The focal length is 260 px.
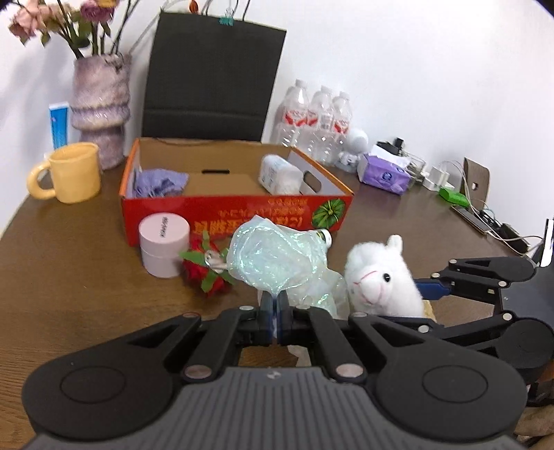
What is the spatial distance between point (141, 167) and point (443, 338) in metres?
0.513

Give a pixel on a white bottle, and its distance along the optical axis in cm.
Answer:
(277, 175), 44.1 cm

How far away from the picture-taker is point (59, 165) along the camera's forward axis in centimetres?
28.5

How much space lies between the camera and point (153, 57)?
346 mm

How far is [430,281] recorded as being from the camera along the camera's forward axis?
0.604ft

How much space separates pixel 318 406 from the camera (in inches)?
1.82

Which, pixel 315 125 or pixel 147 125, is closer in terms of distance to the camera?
pixel 147 125

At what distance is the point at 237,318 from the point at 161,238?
0.590 feet

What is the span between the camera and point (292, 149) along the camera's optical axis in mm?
543

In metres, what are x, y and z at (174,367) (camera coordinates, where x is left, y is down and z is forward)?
(0.030, 0.040, 0.065)

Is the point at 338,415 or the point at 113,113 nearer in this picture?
the point at 338,415

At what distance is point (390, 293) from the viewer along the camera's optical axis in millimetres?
161

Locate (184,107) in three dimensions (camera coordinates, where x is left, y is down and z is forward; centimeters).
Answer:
(17.1, -23.8, 42.8)

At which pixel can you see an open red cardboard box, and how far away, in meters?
(235, 214), 0.321 meters

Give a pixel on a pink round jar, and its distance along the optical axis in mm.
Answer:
[162,244], 238 mm

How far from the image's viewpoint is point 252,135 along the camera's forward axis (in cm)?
51.7

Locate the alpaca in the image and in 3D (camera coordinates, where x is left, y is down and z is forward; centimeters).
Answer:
(378,277), at (-7.0, 3.0, 16.2)

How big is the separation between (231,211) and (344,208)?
18.0 cm

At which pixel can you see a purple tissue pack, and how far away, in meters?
(385, 175), 0.649 meters

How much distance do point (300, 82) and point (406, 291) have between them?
0.570 meters

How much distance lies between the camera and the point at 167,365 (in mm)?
61

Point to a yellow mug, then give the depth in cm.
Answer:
(74, 176), 30.9 cm

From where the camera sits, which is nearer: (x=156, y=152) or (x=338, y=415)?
(x=338, y=415)
